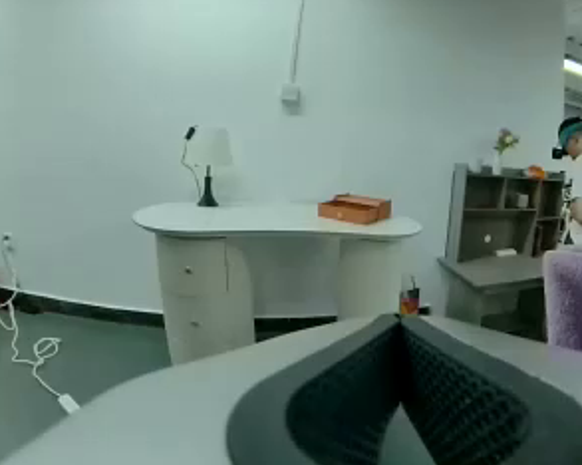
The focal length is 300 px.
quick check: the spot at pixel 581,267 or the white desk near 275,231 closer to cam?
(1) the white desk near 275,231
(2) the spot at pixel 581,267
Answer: 2
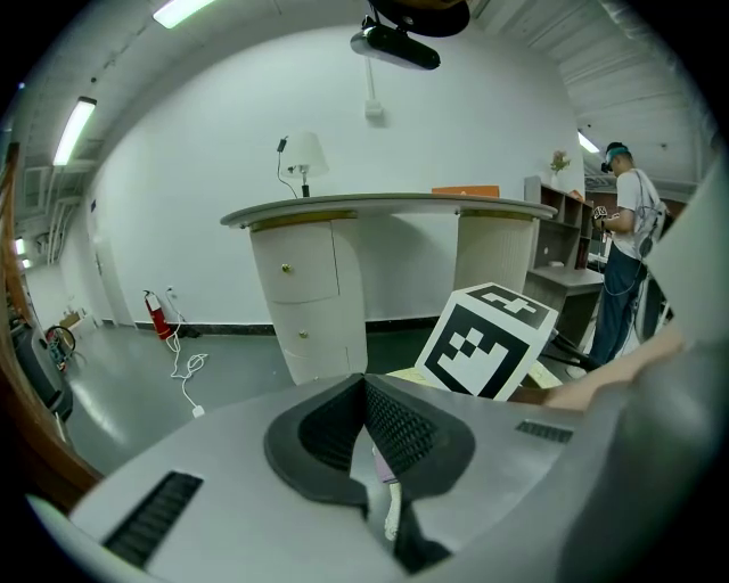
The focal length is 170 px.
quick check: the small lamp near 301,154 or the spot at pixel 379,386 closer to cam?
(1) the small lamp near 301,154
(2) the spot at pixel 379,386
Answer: 2
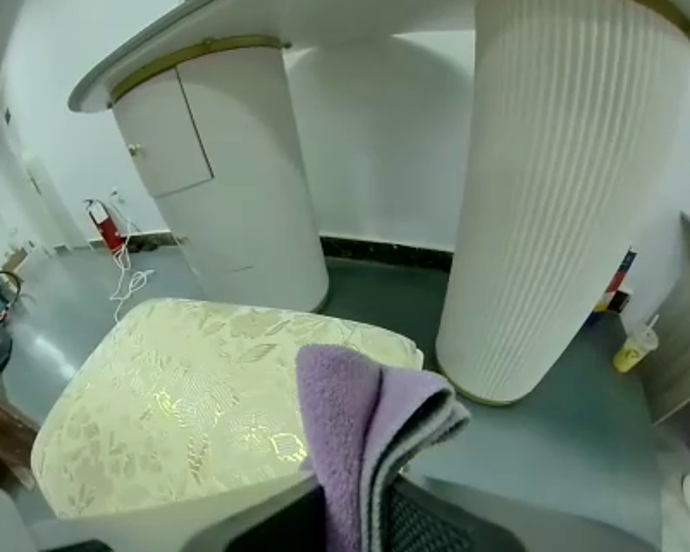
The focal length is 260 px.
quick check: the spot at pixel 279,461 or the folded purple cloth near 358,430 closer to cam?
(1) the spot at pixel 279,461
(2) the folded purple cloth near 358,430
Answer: 2
